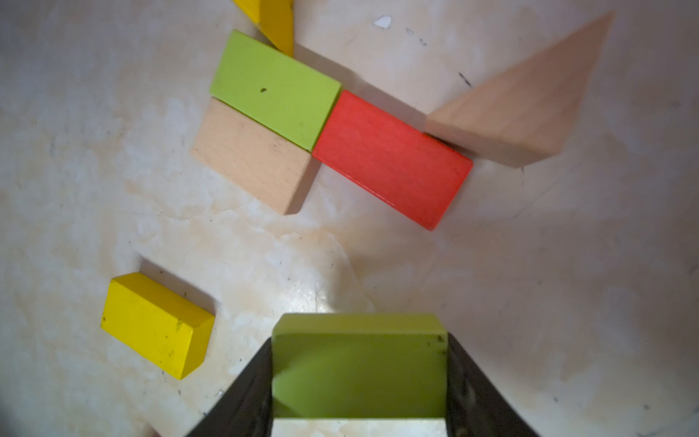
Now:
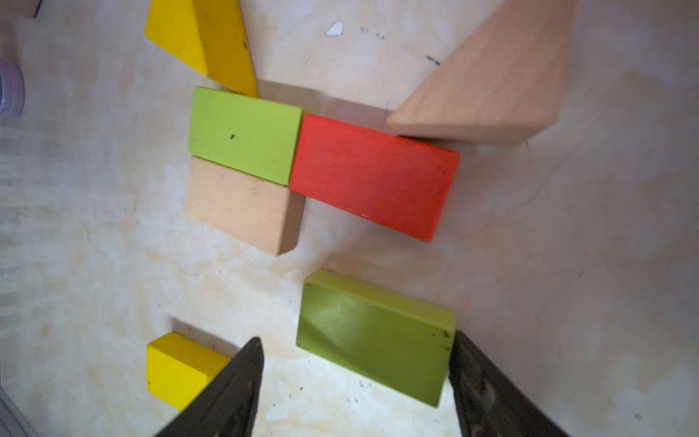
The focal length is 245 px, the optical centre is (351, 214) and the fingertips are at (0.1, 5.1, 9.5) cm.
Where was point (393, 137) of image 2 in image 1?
[419, 133]
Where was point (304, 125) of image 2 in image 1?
[340, 100]
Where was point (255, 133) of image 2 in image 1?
[288, 94]
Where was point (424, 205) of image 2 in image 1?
[435, 198]
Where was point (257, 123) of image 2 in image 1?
[293, 85]
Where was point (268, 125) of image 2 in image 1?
[304, 89]
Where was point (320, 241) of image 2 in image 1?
[324, 211]
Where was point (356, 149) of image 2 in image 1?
[385, 134]
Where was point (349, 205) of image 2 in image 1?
[367, 183]
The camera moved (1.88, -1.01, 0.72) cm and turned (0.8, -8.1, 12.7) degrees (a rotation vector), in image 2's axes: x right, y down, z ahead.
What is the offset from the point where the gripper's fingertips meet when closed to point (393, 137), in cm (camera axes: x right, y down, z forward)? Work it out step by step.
In image 1: (419, 133)
Lens distortion: small
Without the rotation = (419, 133) rotated by (-0.8, 8.1, -12.7) degrees = (437, 116)
Disparity in x = 437 − 393 = 44 px
Pixels from centre = 437 − 351 = 86 px
Depth = (focal length × move right − pixels from centre × move ahead) ÷ disparity = (245 × 1.88 − 86 × 0.72) ÷ 44 = (460.6 − 61.92) ÷ 44 = 398.68 ÷ 44 = 9.1 cm
Right of the camera ≈ 1.5 cm
Down from the camera ≈ -2.7 cm
Offset = (right, down, depth) − fingertips = (1.5, -2.7, 9.1) − (0.1, 5.1, 9.5) = (1.4, -7.8, -0.4) cm
Between the fingers? no
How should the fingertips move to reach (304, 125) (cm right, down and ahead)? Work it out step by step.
In image 1: (340, 100)
Lens distortion: small
Without the rotation = (340, 100) rotated by (-0.8, 8.1, -12.7) degrees = (350, 106)
Disparity in x = 350 − 304 = 46 px
Pixels from centre = 350 − 351 = -1 px
Depth = (focal length × move right − pixels from centre × move ahead) ÷ disparity = (245 × 1.88 − (-1) × 0.72) ÷ 46 = (460.6 − (-0.72)) ÷ 46 = 461.32 ÷ 46 = 10.0 cm
Right of the camera ≈ -1.9 cm
Down from the camera ≈ -3.4 cm
Offset = (right, down, depth) − fingertips = (-1.9, -3.4, 10.0) − (0.1, 5.1, 9.5) = (-2.0, -8.5, 0.5) cm
Between the fingers? no
